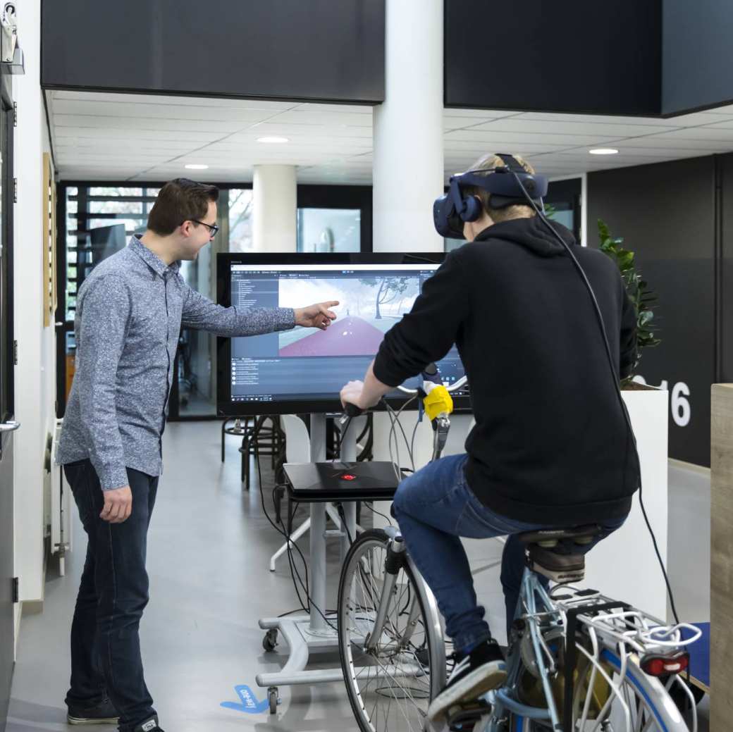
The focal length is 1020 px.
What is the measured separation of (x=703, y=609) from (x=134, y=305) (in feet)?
9.52

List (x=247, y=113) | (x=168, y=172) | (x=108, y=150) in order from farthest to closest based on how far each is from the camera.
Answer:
(x=168, y=172) > (x=108, y=150) > (x=247, y=113)

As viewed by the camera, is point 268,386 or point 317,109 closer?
point 268,386

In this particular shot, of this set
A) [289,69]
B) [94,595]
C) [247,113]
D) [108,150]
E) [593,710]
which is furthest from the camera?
[108,150]

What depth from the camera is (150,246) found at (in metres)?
2.93

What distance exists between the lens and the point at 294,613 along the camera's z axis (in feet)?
14.1

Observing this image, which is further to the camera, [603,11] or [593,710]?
[603,11]

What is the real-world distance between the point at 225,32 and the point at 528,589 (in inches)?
136

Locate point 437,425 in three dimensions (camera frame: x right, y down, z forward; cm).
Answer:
(19, 16, 270)

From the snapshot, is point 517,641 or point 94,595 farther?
point 94,595

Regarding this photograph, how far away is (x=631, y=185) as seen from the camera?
8.99 meters

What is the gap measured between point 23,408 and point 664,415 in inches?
103

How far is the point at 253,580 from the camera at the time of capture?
4.90m

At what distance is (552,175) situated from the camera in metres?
9.86

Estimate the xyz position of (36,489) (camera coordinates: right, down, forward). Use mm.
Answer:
(-1387, 521, 4277)

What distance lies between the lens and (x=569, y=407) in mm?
2045

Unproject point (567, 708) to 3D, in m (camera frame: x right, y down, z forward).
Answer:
(0.40, 0.68, 2.01)

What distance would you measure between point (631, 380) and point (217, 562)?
230cm

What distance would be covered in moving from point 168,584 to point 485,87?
9.64ft

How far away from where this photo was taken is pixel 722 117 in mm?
6043

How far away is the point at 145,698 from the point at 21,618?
161cm

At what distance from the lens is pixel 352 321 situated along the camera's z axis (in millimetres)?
3730

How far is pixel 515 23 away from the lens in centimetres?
530
